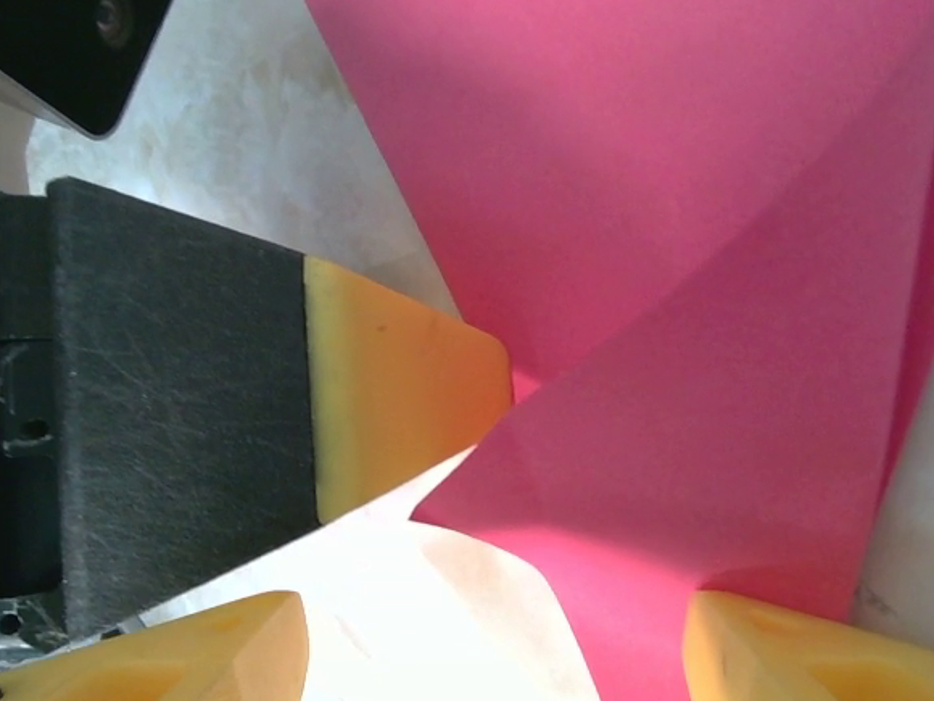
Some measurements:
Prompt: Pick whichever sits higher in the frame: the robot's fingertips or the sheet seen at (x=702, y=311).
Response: The sheet seen at (x=702, y=311) is higher in the frame.

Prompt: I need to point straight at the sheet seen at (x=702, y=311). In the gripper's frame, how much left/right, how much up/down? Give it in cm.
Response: The gripper should go 2.9 cm to the right and 4.2 cm up.

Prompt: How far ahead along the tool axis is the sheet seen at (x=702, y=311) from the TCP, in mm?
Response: It's 16 mm.

